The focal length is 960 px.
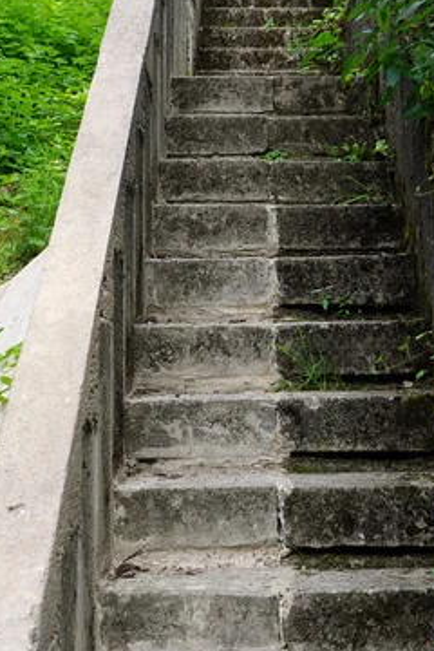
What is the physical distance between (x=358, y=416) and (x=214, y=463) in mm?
545

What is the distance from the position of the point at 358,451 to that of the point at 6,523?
146 cm

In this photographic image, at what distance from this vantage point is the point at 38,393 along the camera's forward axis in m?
2.68

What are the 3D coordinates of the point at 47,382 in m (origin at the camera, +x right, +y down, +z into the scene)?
(-0.47, 0.16, 2.70)

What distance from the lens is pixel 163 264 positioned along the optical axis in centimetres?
405

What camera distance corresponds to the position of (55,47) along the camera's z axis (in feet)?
20.4

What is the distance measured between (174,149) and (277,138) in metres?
0.53

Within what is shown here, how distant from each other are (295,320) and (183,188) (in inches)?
40.4

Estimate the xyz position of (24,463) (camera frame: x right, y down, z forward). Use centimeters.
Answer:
(-49, 35, 253)

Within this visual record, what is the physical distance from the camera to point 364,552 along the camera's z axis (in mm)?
3171

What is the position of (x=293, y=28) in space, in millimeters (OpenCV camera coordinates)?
(511, -1987, 6243)

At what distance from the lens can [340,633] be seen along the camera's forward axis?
2909mm

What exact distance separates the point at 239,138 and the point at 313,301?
122 cm

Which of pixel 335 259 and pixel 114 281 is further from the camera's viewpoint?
pixel 335 259

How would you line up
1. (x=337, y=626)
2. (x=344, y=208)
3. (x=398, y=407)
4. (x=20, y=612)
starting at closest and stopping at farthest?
(x=20, y=612)
(x=337, y=626)
(x=398, y=407)
(x=344, y=208)

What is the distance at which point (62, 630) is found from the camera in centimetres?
248

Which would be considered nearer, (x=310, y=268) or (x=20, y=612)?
(x=20, y=612)

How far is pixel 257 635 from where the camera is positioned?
294 centimetres

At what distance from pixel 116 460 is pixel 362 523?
2.80 ft

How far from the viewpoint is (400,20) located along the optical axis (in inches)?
132

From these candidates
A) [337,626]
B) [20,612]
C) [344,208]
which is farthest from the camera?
[344,208]

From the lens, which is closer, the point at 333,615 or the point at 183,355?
the point at 333,615

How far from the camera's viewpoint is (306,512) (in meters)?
3.19
